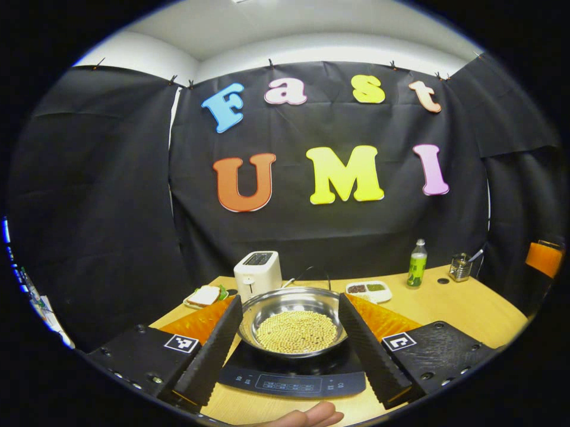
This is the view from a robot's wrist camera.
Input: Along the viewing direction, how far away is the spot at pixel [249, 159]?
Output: Around 85.0 cm.
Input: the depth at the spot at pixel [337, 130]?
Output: 77.8 cm from the camera.
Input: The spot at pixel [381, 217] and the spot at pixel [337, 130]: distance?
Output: 49.1 cm or so.
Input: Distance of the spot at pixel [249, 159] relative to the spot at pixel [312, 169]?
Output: Estimated: 30.1 cm.
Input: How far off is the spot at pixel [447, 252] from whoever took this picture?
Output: Somewhere near 65.5 cm.
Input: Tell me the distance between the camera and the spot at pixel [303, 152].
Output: Around 80.8 cm.
